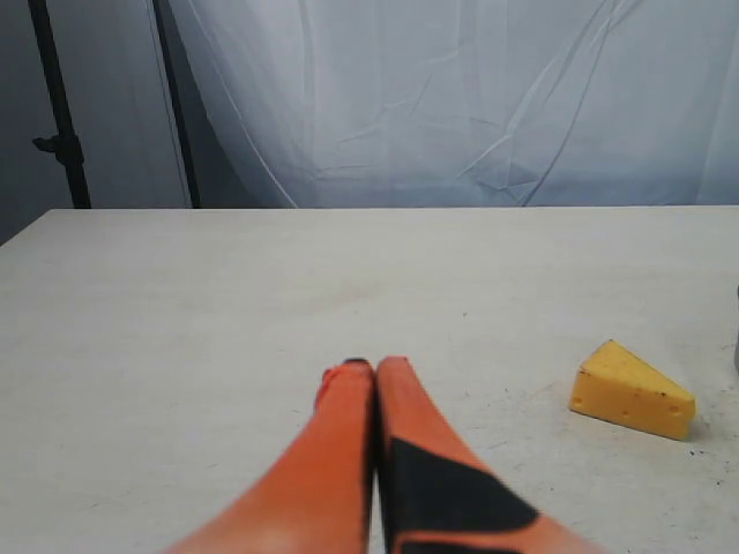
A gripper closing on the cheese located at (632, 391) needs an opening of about 4.4 centimetres.
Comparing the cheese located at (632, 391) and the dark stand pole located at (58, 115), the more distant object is the dark stand pole.
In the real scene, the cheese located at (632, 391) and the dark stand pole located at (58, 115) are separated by 70.1 centimetres, point to point.
